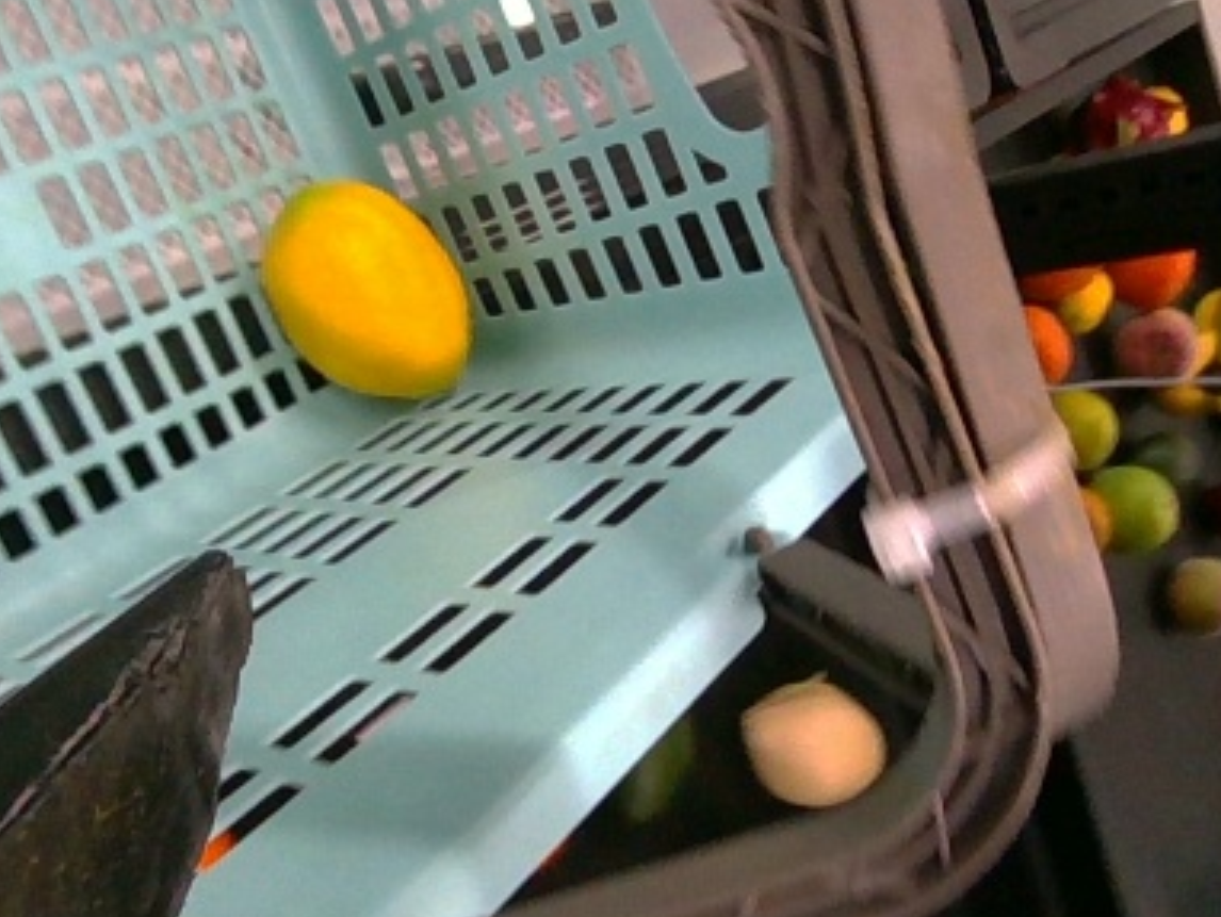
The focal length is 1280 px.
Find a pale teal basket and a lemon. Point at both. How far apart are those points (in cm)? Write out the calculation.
Pale teal basket: pixel (4, 39), depth ~ 36.7 cm
Lemon: pixel (372, 289), depth ~ 39.1 cm
Offset in the image plane ~ 12.4 cm
Depth offset = 39.1 - 36.7 = 2.4 cm
Straight-line distance = sqrt(offset in the image plane**2 + depth offset**2) = sqrt(12.4**2 + 2.4**2) = 12.6 cm
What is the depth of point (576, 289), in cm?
41.7
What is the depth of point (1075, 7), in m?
0.976
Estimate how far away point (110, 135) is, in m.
0.384
